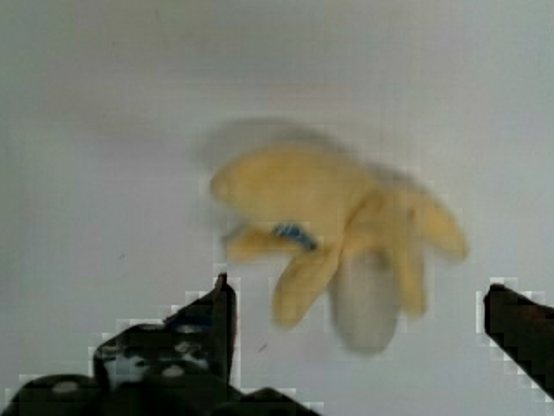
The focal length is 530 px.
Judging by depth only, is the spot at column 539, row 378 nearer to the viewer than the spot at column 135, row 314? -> yes
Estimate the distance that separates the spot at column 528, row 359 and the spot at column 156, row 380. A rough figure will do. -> 10 centimetres
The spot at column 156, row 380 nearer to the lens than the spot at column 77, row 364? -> yes
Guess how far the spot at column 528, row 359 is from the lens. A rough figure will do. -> 14 centimetres
